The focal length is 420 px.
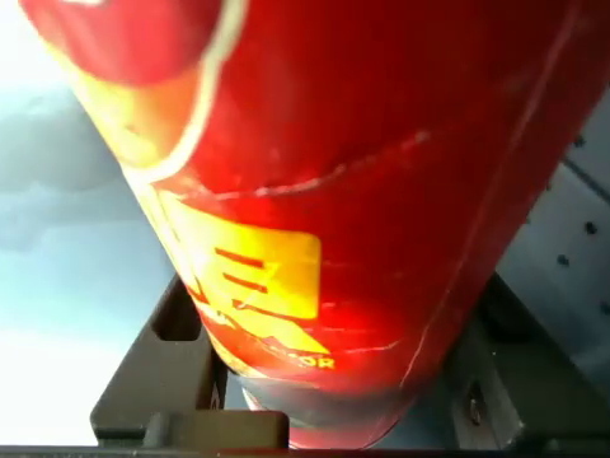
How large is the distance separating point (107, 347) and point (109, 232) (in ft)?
0.256

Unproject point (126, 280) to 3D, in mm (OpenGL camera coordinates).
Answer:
(-103, -30, -239)

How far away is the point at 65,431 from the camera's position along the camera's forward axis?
0.192 meters

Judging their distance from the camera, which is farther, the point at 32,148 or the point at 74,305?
the point at 32,148

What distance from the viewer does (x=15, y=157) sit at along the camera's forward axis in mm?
309

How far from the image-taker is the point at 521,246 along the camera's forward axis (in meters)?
0.211

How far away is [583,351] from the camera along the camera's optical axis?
0.648 ft

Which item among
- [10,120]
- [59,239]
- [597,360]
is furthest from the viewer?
[10,120]

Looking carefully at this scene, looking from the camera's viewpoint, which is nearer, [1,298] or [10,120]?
[1,298]

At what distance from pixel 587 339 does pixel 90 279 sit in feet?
0.859

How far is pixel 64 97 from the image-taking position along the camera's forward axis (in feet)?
1.153

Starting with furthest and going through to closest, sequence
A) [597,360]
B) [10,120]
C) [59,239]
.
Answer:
[10,120] → [59,239] → [597,360]

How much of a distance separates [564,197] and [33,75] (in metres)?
0.424

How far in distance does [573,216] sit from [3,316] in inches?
11.57

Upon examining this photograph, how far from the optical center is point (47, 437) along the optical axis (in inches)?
7.31

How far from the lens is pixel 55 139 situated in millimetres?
319

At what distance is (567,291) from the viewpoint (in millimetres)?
196

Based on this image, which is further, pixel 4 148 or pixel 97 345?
pixel 4 148

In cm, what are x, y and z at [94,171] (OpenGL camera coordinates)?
(-15.0, 4.1, -29.5)

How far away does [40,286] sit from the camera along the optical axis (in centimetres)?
24.0

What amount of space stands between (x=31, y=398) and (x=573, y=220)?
0.873 feet

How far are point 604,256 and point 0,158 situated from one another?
0.383 metres

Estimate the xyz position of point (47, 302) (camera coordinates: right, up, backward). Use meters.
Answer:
(-0.146, -0.041, -0.234)
